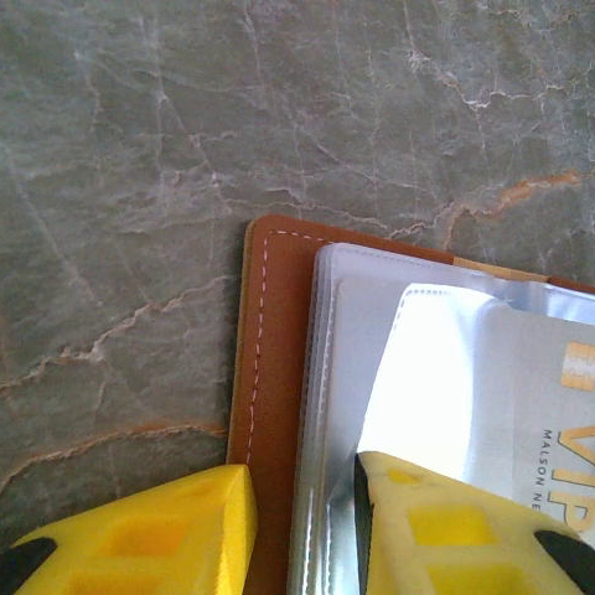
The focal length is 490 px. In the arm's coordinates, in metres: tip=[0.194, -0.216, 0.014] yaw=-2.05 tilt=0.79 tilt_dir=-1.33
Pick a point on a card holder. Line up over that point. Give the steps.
Card holder: pixel (273, 373)
Going straight down, the gripper lands at: (303, 479)
Error right in the image ≈ -0.004 m
Error up in the image ≈ 0.021 m
Image right, in the arm's axes = (cos(yaw), sin(yaw)) = (cos(-2.05), sin(-2.05)) = (-0.461, -0.887)
Image up, in the arm's axes = (-sin(yaw), cos(yaw)) = (0.887, -0.461)
Move = error right × image right + error up × image up = -0.004 × (-0.461, -0.887) + 0.021 × (0.887, -0.461) = (0.020, -0.006) m
Goal = tip + move = (0.194, -0.216) + (0.020, -0.006) = (0.214, -0.222) m
Distance to move = √(0.020² + (-0.006)²) = 0.021 m
Lined up before moving (within 0.02 m)? 0.021 ≥ 0.02, so no
